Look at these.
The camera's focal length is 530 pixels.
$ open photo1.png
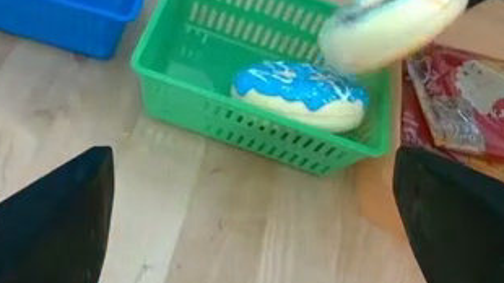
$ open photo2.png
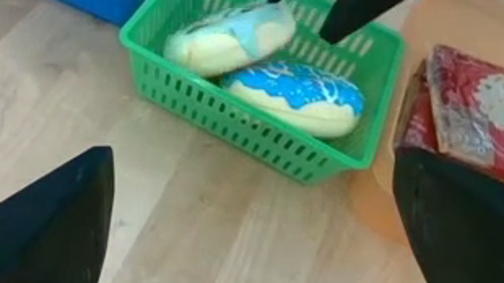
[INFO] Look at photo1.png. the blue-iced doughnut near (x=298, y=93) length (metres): 0.077
